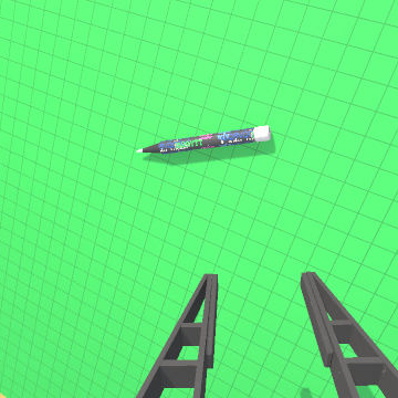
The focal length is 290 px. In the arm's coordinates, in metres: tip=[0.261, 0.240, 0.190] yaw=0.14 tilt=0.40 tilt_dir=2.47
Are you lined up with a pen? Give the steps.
Pen: pixel (210, 141)
Spot straight below the gripper: (283, 227)
Gap right in the image ≈ -0.053 m
Gap up in the image ≈ 0.066 m
Image right, in the arm's axes = (cos(yaw), sin(yaw)) = (cos(0.14), sin(0.14)) = (0.990, 0.140)
Image up, in the arm's axes = (-sin(yaw), cos(yaw)) = (-0.140, 0.990)
Move = gap right × image right + gap up × image up = -0.053 × (0.990, 0.140) + 0.066 × (-0.140, 0.990) = (-0.062, 0.058) m
Goal = tip + move = (0.261, 0.240) + (-0.062, 0.058) = (0.199, 0.298) m
Distance to move = √((-0.062)² + 0.058²) = 0.085 m
Lined up (within 0.02 m)? 0.085 ≥ 0.02, so no
